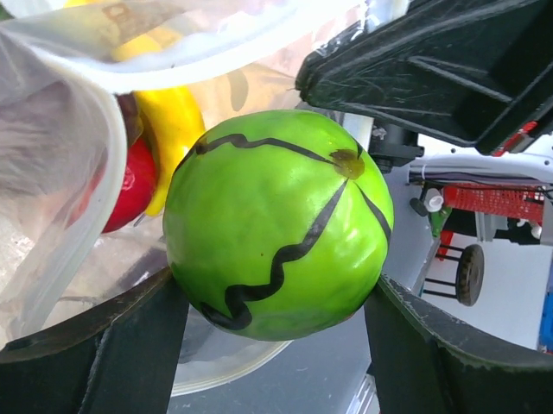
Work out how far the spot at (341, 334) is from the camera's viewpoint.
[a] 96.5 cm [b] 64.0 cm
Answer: [b] 64.0 cm
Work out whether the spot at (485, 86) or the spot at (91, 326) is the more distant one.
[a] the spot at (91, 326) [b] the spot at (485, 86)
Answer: [b] the spot at (485, 86)
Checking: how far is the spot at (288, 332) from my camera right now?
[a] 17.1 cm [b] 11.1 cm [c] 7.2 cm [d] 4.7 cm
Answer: [b] 11.1 cm
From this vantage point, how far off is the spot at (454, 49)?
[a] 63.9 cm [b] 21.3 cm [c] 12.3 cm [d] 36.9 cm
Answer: [c] 12.3 cm
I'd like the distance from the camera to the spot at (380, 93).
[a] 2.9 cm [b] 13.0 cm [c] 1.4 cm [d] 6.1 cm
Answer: [b] 13.0 cm
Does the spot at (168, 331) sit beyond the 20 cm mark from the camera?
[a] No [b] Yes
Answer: [a] No
